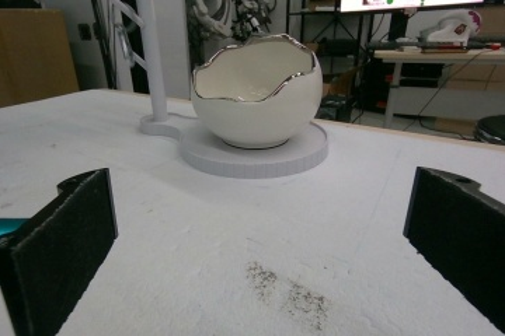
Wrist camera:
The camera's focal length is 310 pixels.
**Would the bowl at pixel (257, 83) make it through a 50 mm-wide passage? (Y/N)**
N

